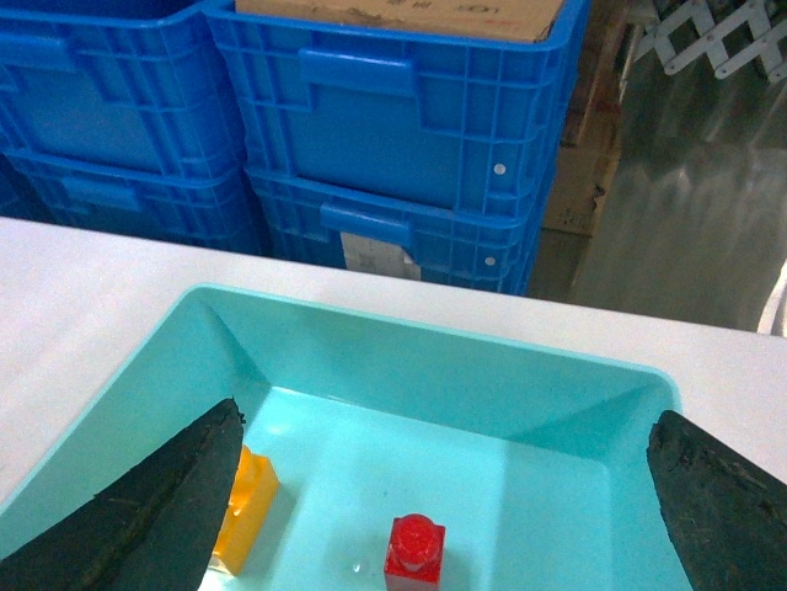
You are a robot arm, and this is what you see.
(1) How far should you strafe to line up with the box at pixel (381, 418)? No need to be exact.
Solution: Lining my fingers up with the box at pixel (381, 418) takes a sideways move of 1 inch to the left.
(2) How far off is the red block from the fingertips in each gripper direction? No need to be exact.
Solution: Your fingertips get to the red block if you move the hand 0 inches to the left, 7 inches down and 3 inches forward.
